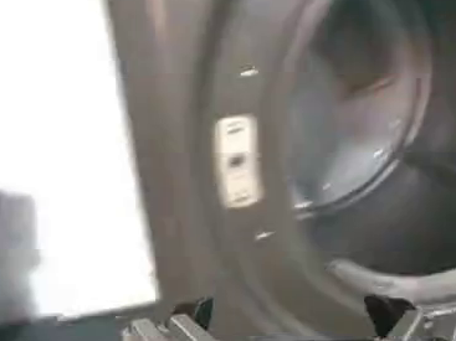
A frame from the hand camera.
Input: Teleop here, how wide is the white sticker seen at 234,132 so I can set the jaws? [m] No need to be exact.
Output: 0.04 meters
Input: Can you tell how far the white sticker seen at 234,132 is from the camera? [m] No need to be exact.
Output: 0.36 meters
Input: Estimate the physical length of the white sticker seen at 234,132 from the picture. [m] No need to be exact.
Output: 0.08 meters
